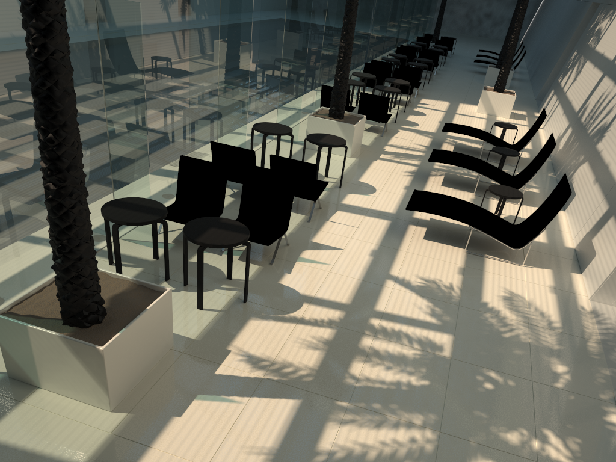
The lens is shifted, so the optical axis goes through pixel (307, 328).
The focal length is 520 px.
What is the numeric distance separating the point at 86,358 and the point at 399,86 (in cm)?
1377

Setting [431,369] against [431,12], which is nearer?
[431,369]

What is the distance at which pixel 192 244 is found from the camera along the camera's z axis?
6.81 meters

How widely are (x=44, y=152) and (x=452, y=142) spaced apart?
11.3m

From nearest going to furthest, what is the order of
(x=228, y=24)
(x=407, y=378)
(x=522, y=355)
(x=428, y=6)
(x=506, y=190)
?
(x=407, y=378)
(x=522, y=355)
(x=228, y=24)
(x=506, y=190)
(x=428, y=6)

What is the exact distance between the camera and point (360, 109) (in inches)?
486

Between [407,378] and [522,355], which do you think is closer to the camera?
[407,378]

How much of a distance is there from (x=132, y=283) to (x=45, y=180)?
4.55 ft

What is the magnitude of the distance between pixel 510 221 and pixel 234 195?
4650mm

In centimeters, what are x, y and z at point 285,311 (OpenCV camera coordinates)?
(-25, -18, 578)

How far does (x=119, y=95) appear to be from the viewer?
5658 millimetres

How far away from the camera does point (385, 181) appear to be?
980 cm

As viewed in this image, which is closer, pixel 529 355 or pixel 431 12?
pixel 529 355

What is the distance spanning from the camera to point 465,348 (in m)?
5.61

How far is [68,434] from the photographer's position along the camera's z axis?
4.02 meters

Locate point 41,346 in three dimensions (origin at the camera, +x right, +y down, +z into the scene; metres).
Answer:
(-2.08, 0.14, 4.09)

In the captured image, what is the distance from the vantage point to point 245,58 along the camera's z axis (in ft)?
25.6

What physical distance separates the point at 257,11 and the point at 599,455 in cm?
836

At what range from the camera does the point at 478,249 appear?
7.76 metres

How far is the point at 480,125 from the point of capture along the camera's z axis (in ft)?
48.5

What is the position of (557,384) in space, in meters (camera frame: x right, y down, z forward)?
(2.52, 0.57, 5.29)

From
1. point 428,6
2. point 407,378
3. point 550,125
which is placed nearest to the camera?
point 407,378

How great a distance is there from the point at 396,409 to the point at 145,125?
159 inches
